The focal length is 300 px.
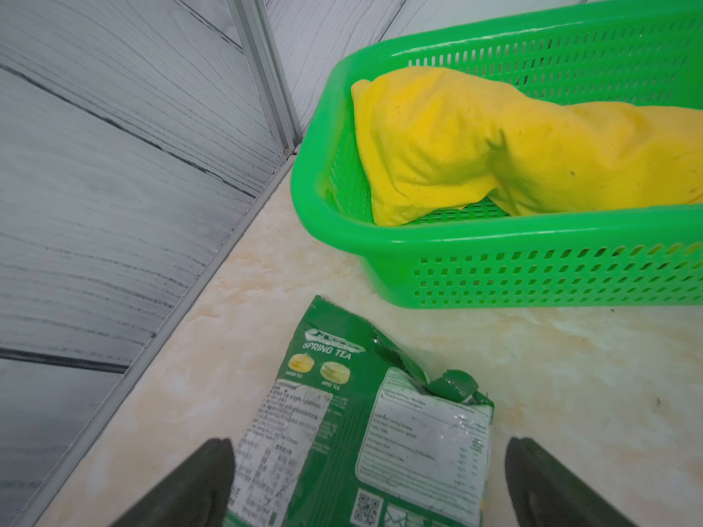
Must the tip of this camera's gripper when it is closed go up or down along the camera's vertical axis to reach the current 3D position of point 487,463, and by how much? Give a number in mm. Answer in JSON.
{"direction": "down", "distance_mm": 33}

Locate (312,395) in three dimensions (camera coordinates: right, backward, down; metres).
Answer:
(-0.020, -0.154, 0.065)

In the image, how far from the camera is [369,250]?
13.7 cm

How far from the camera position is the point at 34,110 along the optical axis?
0.693 feet

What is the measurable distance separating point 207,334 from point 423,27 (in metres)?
0.369

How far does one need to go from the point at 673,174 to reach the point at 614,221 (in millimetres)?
89

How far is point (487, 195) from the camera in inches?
9.78

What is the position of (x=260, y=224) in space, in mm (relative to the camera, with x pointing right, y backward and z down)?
(-89, -292, -36)

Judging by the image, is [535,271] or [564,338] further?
[564,338]

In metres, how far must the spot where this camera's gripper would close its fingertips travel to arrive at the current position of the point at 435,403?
0.065

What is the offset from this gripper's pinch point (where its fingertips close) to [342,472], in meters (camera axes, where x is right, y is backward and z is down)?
(-0.005, -0.034, 0.034)

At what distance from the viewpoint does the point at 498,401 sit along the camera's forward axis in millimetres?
160

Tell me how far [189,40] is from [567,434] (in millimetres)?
426

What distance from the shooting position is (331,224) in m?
0.143

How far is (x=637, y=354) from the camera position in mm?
164

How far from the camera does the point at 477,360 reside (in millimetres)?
175

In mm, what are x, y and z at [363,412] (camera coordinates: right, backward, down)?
(6, -144, 69)

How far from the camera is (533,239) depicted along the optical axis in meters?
0.121

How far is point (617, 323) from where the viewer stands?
176mm

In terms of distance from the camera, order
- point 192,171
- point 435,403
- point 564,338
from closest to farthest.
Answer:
point 435,403
point 564,338
point 192,171

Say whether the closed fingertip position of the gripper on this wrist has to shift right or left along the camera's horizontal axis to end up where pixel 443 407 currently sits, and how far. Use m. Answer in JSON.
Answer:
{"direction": "right", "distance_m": 0.044}

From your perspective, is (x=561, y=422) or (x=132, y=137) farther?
(x=132, y=137)

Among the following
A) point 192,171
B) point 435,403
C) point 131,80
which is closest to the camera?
point 435,403

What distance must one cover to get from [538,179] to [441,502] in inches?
6.99

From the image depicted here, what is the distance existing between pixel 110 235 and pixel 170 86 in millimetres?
146

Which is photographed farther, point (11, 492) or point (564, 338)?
point (11, 492)

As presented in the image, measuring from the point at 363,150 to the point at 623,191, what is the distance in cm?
16.9
